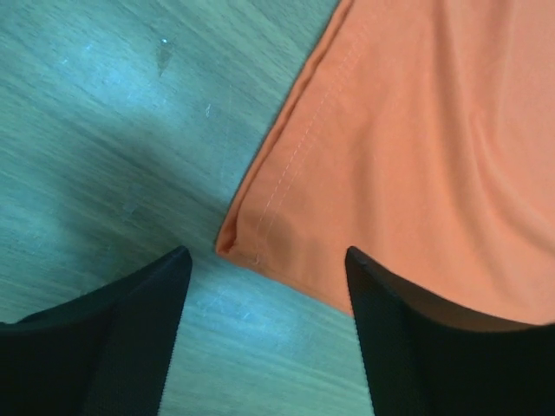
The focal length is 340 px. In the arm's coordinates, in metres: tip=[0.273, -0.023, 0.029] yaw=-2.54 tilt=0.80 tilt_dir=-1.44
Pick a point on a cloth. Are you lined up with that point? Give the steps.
Cloth: at (408, 151)
Going straight down, the gripper lands at: (252, 245)
Gap right in the picture: about 0.095 m
Gap up in the picture: about 0.044 m
Picture right, in the arm's axes = (cos(yaw), sin(yaw)) = (cos(-2.54), sin(-2.54)) = (-0.824, -0.566)
Picture up, in the arm's axes = (-sin(yaw), cos(yaw)) = (0.566, -0.824)
Move = gap right * picture right + gap up * picture up = 0.095 * (-0.824, -0.566) + 0.044 * (0.566, -0.824) = (-0.053, -0.090) m
Target = tip + move = (0.273, -0.023) + (-0.053, -0.090) = (0.220, -0.113) m
Distance to move = sqrt((-0.053)^2 + (-0.090)^2) = 0.104 m
Lined up (within 0.02 m)? 0.104 >= 0.02, so no
